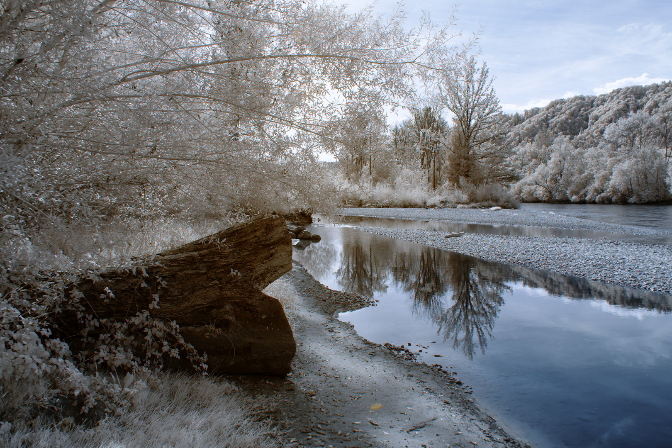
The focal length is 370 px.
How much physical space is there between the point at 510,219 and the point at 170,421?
1978cm

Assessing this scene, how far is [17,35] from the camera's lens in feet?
7.50

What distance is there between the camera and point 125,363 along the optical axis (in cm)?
263

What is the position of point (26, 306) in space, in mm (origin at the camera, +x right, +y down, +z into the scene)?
(-1991, 533, 2385)

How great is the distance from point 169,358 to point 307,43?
117 inches

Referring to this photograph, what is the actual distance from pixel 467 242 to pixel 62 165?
12123 millimetres

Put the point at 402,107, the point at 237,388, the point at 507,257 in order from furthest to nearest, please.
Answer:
the point at 507,257 > the point at 402,107 > the point at 237,388

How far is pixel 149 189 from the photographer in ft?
9.86

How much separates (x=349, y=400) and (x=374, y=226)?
15.5 metres

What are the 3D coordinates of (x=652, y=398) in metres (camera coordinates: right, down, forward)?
(3.08, 1.70, 3.60)

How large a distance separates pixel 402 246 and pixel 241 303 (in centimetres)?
1004

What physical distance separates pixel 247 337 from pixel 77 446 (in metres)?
1.57

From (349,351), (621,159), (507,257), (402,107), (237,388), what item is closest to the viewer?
(237,388)

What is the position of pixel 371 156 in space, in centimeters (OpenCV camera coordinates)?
(42, -80, 438)

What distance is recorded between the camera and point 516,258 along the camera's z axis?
1023 cm

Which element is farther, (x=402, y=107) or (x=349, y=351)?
(x=349, y=351)

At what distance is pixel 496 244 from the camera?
40.0 ft

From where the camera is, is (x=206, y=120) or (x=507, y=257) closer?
(x=206, y=120)

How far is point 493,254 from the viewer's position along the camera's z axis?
432 inches

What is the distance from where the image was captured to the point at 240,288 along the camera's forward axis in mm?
3430

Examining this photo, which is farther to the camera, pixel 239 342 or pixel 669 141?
pixel 669 141

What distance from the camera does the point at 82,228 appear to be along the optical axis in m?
2.53

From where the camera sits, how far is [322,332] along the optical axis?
198 inches
